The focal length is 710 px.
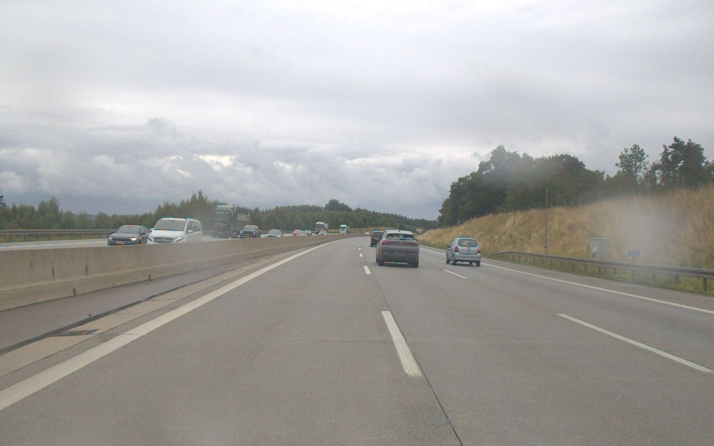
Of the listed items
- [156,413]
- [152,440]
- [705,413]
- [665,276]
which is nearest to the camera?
[152,440]

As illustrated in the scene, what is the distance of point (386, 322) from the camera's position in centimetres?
1198

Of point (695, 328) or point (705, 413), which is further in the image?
point (695, 328)

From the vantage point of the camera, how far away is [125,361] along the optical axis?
792 centimetres

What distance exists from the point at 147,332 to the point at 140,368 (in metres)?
2.64

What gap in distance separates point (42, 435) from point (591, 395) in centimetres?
488

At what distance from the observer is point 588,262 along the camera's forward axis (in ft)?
114

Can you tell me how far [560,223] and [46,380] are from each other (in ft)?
192

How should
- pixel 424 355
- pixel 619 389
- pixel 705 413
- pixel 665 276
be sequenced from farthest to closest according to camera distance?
pixel 665 276, pixel 424 355, pixel 619 389, pixel 705 413

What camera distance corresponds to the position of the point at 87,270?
15.7 m

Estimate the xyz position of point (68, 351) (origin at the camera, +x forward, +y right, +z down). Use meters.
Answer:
(8.44, -3.44, 1.46)

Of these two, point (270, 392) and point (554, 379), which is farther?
point (554, 379)

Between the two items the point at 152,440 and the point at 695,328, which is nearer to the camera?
the point at 152,440

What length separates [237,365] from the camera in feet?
26.0

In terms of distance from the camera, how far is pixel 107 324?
10969mm

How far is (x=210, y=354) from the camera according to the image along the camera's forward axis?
852 cm

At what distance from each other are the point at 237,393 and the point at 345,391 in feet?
3.37

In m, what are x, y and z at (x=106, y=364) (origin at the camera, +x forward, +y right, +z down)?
(7.73, -2.74, 1.47)

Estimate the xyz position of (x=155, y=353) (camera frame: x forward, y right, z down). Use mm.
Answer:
(8532, -2429, 1493)

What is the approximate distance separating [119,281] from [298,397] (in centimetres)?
1203

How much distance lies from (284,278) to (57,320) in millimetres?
10411

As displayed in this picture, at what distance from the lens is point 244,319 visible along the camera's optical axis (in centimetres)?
1179

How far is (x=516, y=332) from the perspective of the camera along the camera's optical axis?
11203 millimetres
